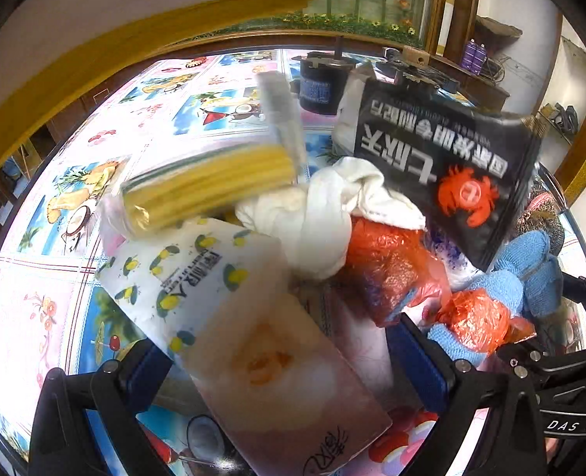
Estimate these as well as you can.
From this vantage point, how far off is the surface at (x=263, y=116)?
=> 228 millimeters.
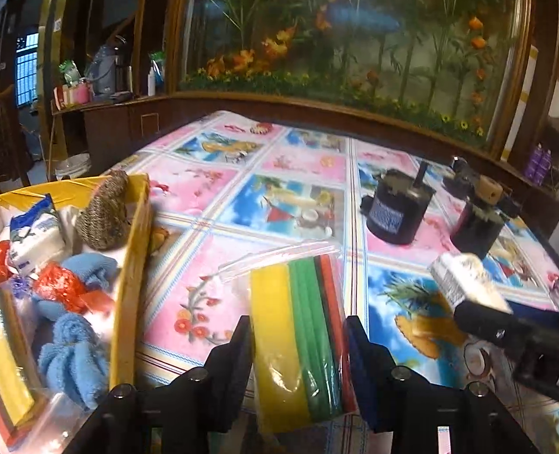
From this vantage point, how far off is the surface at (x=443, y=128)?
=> 1126 millimeters.
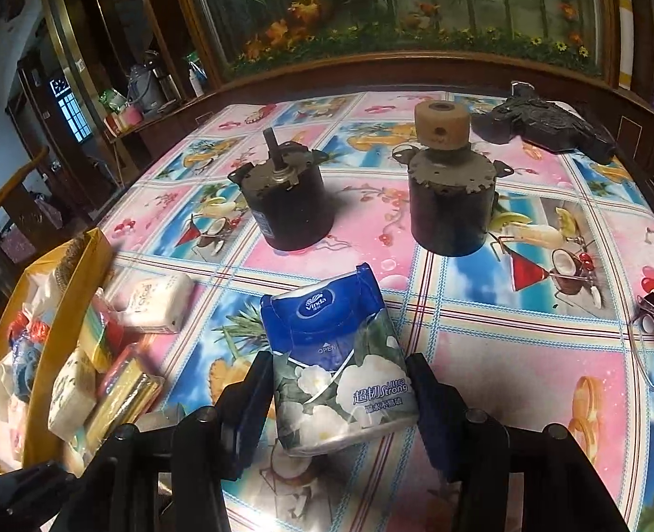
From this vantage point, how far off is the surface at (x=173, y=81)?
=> 1263 millimeters.
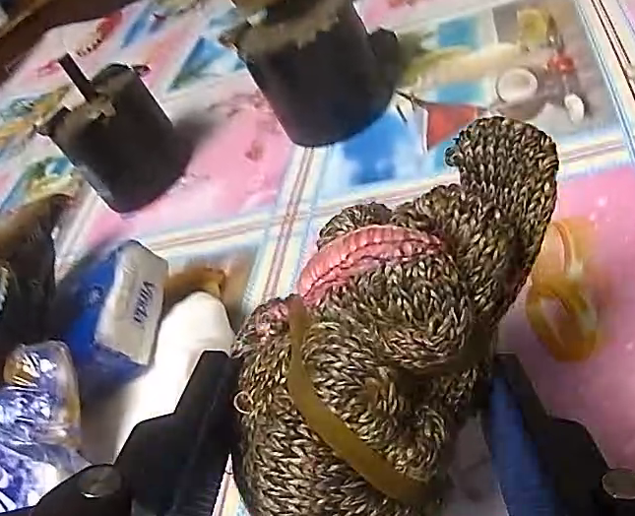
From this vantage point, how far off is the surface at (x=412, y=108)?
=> 272 millimeters.
